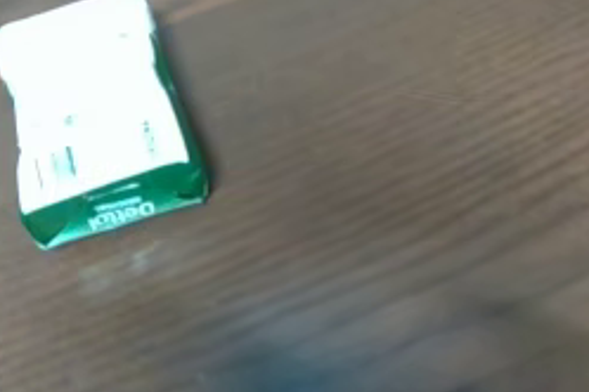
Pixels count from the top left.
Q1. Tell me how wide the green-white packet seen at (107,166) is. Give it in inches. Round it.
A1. 2

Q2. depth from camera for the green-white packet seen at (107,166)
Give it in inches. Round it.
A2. 9

